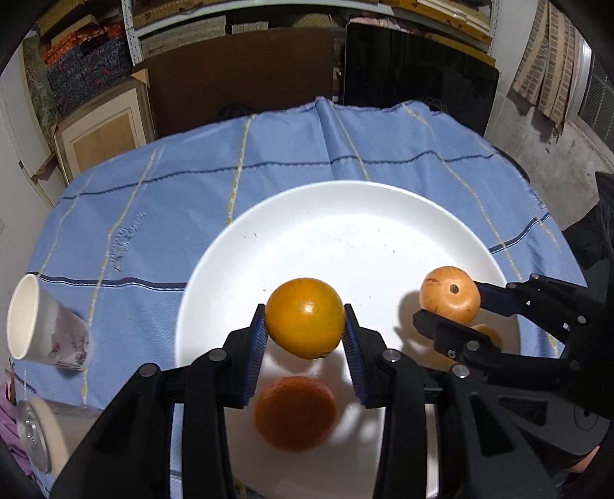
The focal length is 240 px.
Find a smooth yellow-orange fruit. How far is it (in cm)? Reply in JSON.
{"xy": [305, 317], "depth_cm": 9.5}
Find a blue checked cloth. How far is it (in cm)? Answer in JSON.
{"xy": [154, 215], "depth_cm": 23.3}
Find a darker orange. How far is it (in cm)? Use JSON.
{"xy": [296, 413], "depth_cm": 9.7}
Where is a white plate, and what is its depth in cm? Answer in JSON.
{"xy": [345, 230], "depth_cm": 20.5}
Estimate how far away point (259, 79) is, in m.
0.807
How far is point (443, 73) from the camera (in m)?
1.140
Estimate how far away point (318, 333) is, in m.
0.095
